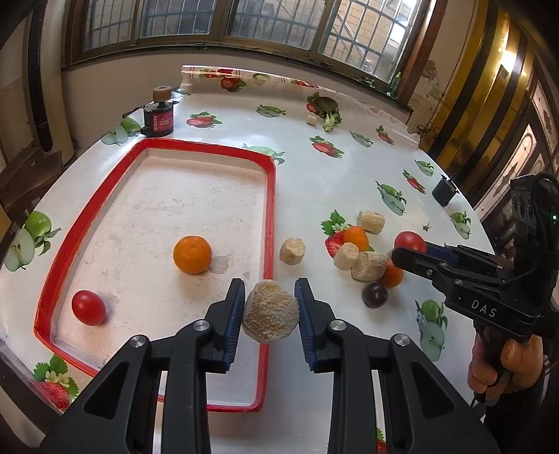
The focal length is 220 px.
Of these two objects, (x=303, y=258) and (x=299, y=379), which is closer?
(x=299, y=379)

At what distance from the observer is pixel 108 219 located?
201 millimetres

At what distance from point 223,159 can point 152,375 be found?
0.943 ft

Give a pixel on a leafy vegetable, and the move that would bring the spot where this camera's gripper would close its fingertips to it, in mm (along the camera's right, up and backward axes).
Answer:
[327, 110], offset (171, 383, -413)

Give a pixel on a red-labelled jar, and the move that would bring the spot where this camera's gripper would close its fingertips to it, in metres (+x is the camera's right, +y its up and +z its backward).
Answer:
(159, 117), offset (-0.188, 0.229, -0.171)

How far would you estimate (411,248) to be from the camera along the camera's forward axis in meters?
0.157

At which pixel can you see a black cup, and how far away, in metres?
(444, 192), 0.416 metres

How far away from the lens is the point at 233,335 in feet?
0.253

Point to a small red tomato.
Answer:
(88,307)

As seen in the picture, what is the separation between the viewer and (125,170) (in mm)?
237

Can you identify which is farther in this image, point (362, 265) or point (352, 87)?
point (352, 87)

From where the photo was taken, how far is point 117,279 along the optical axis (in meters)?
0.163

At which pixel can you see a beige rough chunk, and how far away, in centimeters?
[271,316], 9.5 centimeters

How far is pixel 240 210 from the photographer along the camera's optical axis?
0.254 metres

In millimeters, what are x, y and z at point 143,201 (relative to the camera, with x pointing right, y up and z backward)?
(-152, 34, -228)

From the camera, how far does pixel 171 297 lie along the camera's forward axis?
170 millimetres

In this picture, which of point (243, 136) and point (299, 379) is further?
point (243, 136)

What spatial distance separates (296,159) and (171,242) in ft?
0.846

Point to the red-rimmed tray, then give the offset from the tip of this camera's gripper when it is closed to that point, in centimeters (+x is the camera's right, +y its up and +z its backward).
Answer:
(270, 195), offset (0.2, 7.5, -12.6)

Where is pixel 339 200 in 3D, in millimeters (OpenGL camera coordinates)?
(109, 43, -315)

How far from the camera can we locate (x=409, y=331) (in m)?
0.196

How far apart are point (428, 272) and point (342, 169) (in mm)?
292

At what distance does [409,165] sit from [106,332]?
0.758m
